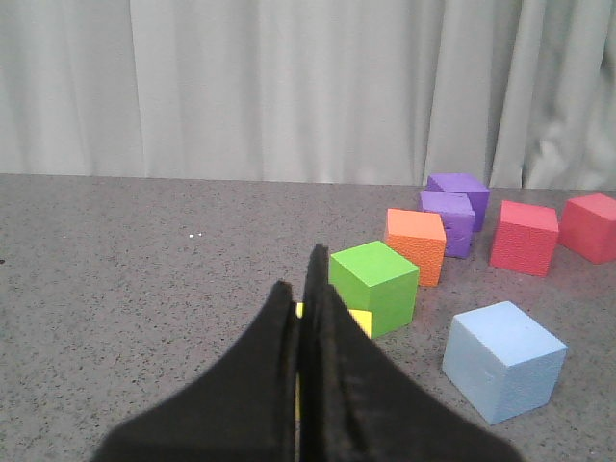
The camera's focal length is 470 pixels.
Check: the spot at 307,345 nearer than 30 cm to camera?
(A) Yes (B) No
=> A
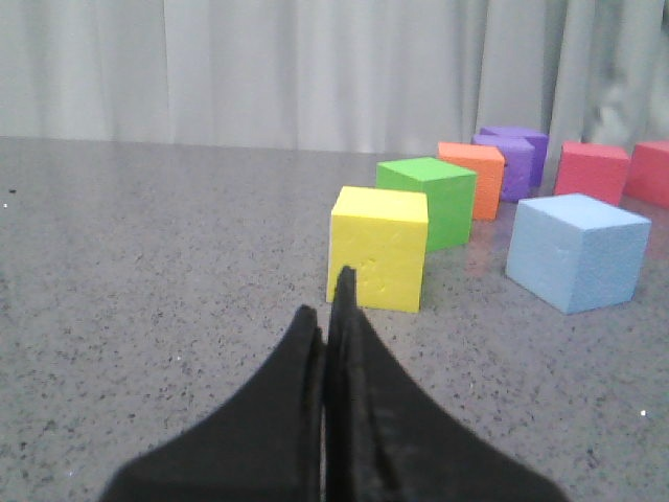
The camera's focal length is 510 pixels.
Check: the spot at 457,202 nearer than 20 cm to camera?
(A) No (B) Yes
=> A
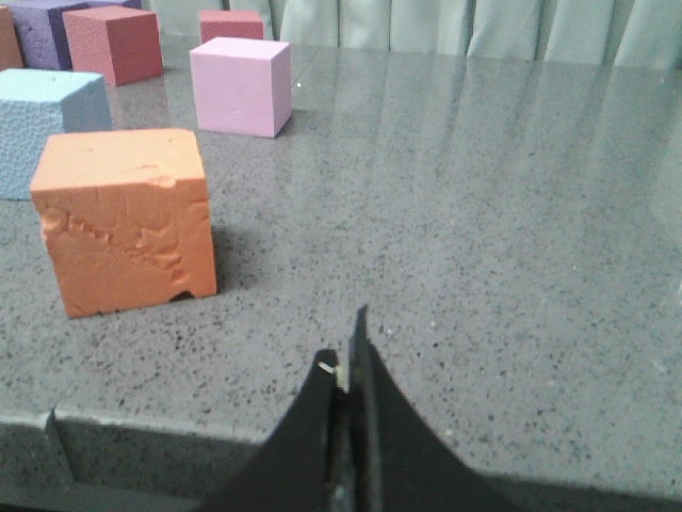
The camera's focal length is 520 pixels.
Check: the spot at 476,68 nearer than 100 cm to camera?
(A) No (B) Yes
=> B
